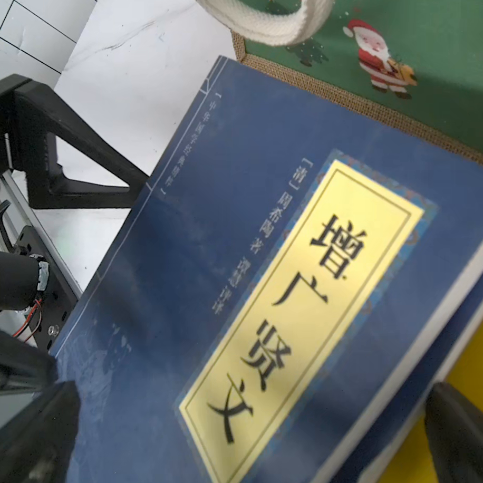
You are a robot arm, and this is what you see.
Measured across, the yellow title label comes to 2.9 centimeters.
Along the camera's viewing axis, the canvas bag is 13.6 centimeters out.
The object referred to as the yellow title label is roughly 8.9 centimeters long.
